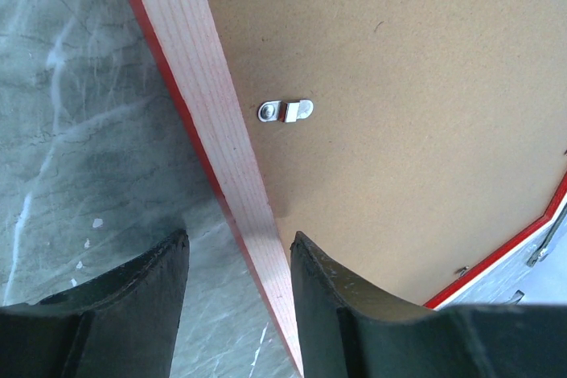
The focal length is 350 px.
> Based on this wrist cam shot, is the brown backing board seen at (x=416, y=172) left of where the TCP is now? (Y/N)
N
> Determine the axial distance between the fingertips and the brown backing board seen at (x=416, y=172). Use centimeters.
~5.4 centimeters
